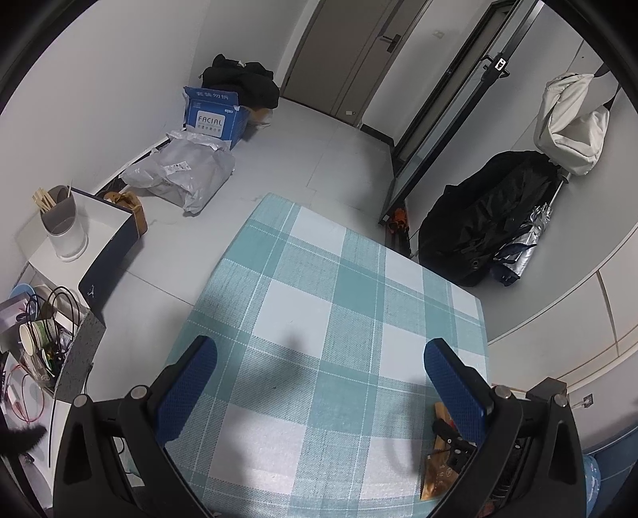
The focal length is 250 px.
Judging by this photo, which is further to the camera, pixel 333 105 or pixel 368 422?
pixel 333 105

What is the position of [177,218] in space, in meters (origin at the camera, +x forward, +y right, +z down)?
(0.757, -0.508, -0.191)

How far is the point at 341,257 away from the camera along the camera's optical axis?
33.5 cm

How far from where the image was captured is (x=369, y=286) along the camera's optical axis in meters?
0.325

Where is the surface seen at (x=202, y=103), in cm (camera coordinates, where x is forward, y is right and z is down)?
(85.8, -55.2, -79.3)

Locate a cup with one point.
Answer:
(62,224)

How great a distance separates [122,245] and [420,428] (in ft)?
2.293

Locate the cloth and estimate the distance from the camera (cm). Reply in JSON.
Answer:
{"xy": [319, 299], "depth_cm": 28.4}

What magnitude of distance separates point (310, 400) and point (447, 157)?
1.140 m

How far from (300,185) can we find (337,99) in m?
1.480

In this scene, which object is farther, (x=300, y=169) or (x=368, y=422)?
(x=300, y=169)

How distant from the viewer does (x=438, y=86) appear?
138.1 cm

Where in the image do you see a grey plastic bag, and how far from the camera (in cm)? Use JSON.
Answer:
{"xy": [184, 172], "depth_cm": 71.1}

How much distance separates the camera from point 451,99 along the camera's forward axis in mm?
997

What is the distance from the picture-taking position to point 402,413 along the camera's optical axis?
237 millimetres

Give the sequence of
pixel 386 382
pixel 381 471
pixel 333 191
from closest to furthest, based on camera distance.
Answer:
pixel 381 471, pixel 386 382, pixel 333 191

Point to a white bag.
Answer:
(570, 124)

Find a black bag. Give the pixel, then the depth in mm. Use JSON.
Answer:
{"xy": [487, 215], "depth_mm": 451}

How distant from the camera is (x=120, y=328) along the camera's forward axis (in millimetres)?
490

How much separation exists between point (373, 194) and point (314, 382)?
1.298 metres

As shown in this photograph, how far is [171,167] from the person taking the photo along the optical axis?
698 millimetres

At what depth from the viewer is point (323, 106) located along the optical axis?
200.1cm
